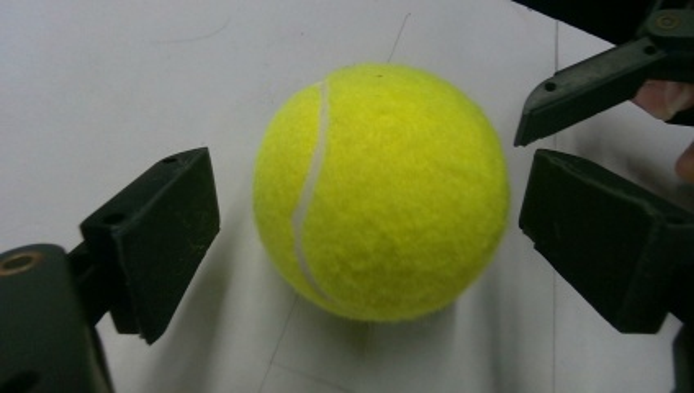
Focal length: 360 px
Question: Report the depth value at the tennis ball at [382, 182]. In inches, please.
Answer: Approximately 2.6 inches.

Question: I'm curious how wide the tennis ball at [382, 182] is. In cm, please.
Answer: Approximately 5.7 centimeters.

